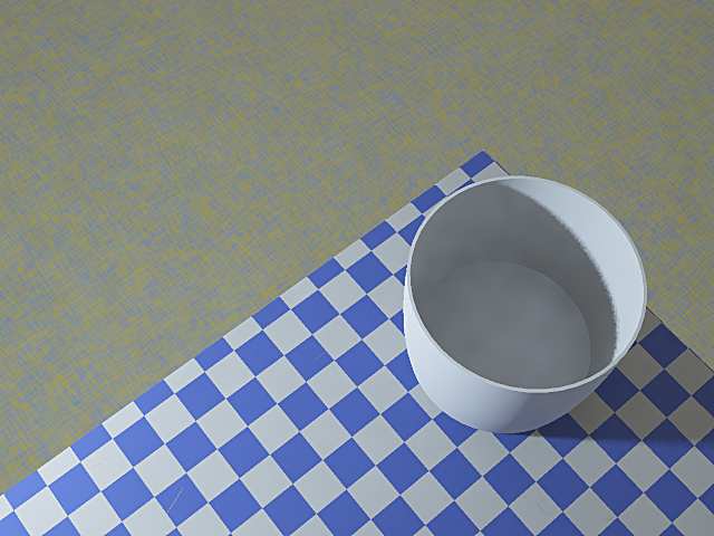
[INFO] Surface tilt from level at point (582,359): 0 degrees
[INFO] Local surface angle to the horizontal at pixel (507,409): 88 degrees
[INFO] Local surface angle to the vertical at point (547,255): 7 degrees
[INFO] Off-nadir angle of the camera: 26 degrees
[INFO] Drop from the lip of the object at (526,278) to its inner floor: 95 millimeters
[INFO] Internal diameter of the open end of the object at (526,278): 129 millimeters
